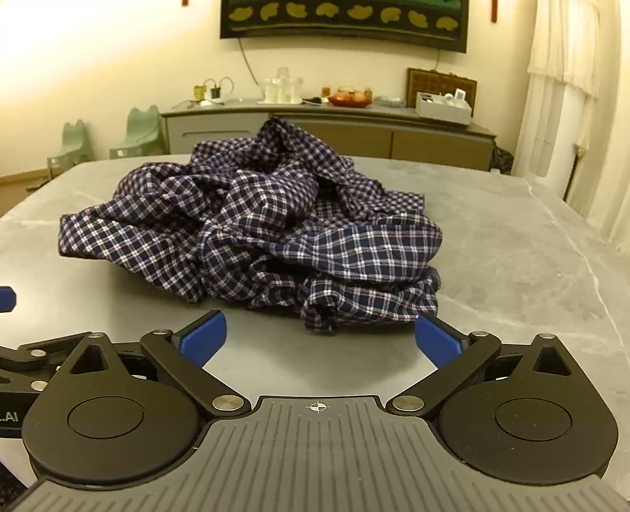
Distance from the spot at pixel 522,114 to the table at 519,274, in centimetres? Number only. 192.6
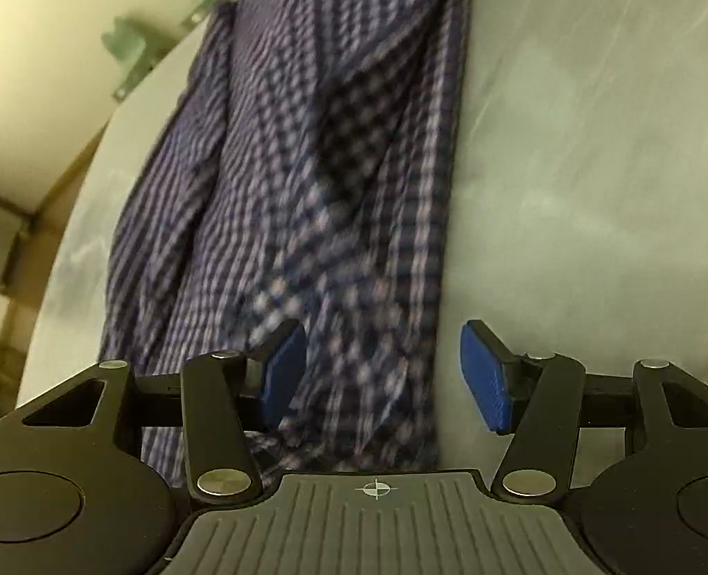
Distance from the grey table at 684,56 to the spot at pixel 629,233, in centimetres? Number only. 6.8
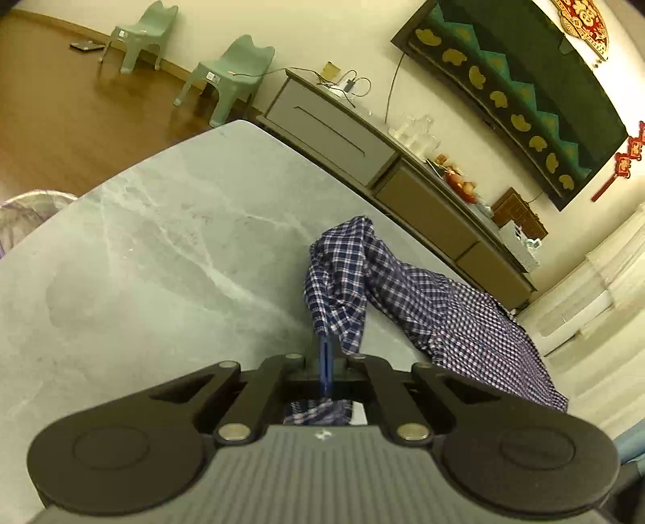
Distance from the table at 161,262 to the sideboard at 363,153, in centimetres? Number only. 127.0
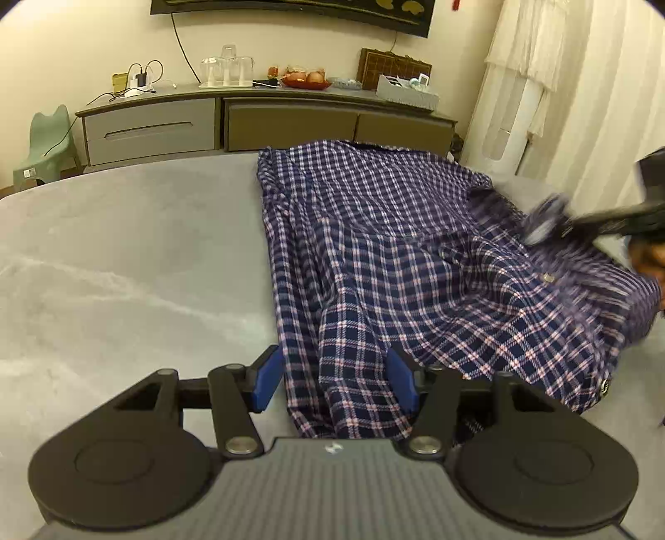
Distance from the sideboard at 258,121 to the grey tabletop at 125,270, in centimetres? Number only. 115.7
